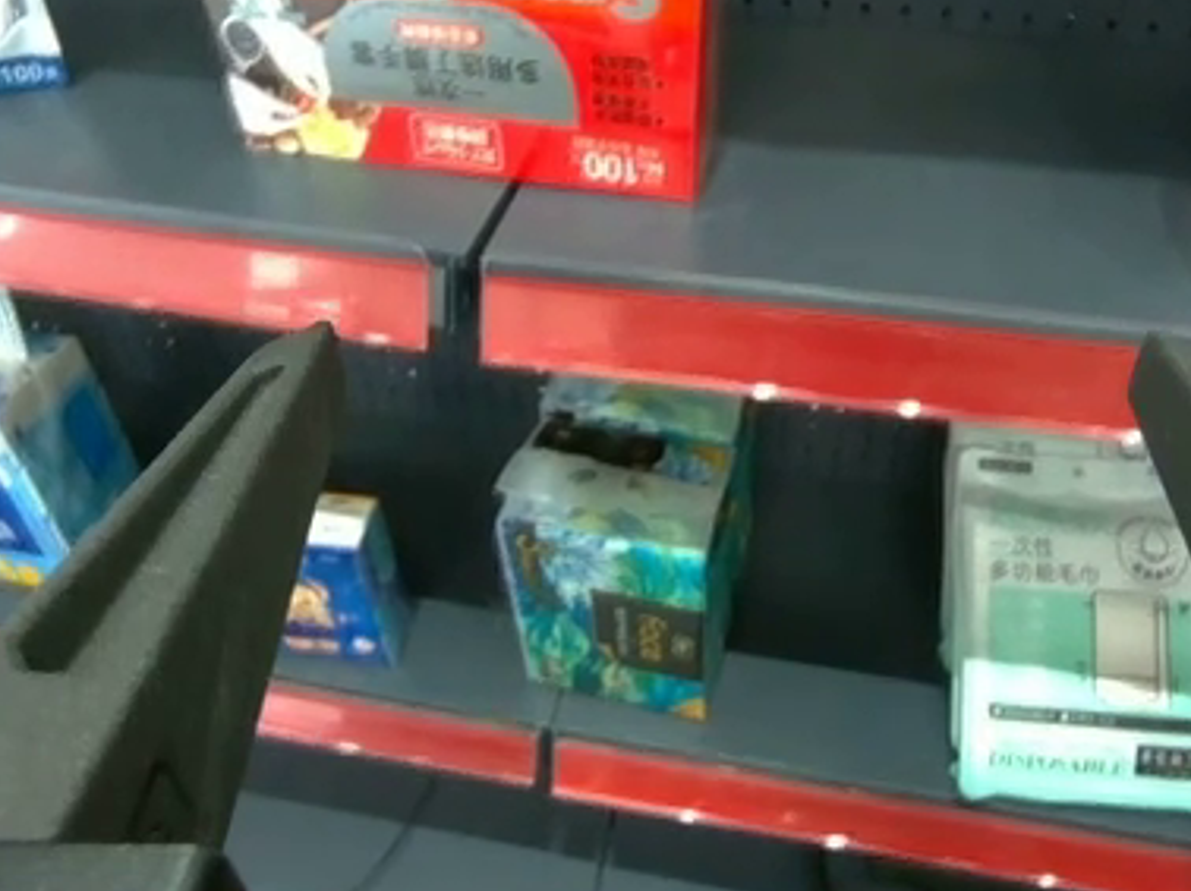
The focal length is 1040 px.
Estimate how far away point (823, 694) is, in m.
0.742
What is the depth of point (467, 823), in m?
0.976
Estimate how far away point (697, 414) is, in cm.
66.8
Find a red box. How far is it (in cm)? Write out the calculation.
Position in the image: (467, 17)
Edges: (210, 7), (716, 47)
Apparent size = √((716 − 210)² + (47 − 7)²) = 508 px
Real size ≈ 23.0 cm
Distance = focal length × real size / apparent size = 1040 × 23.0 / 508 = 47.1 cm
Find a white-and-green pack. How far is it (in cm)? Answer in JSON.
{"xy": [1079, 615], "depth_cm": 68.8}
